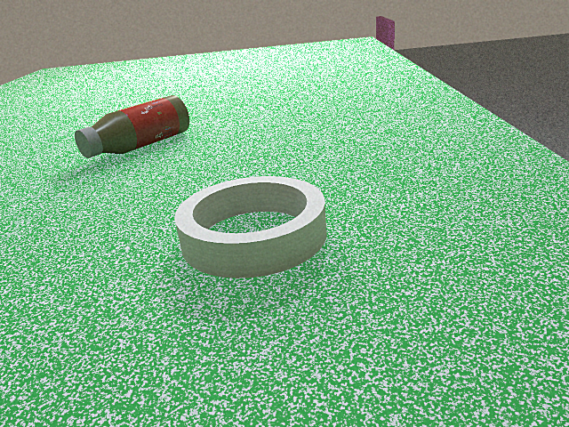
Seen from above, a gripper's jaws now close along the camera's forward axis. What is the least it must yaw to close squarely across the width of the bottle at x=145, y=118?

49°

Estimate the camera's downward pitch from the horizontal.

27°

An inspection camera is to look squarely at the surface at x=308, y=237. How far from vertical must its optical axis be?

90°

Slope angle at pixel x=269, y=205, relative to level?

90°

